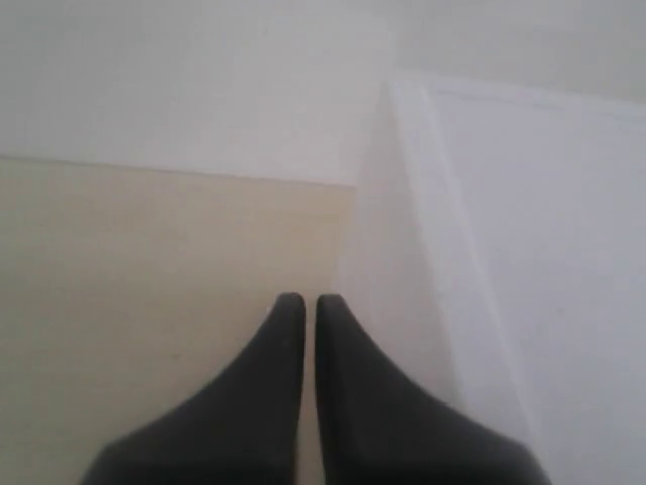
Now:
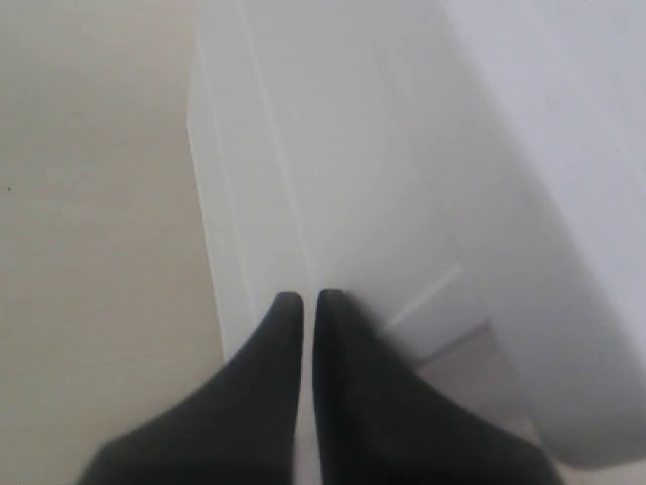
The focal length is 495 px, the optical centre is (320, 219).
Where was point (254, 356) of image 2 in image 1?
on the gripper
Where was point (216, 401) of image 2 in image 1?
on the gripper
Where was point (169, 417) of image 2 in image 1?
on the gripper
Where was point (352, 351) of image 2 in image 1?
on the gripper
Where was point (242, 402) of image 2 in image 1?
on the gripper
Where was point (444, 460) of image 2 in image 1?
on the gripper
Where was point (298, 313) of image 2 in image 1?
on the gripper
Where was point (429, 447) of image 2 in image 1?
on the gripper
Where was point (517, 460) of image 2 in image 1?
on the gripper
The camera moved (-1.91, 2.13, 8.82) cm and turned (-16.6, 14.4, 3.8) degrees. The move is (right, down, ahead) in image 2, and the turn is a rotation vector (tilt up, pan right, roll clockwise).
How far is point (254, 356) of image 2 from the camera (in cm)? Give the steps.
Match in image 1: it moves with the camera, so can't triangulate
Depth ≈ 8.7 cm
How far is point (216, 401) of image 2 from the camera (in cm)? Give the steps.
Match in image 1: it moves with the camera, so can't triangulate
Depth ≈ 7.2 cm
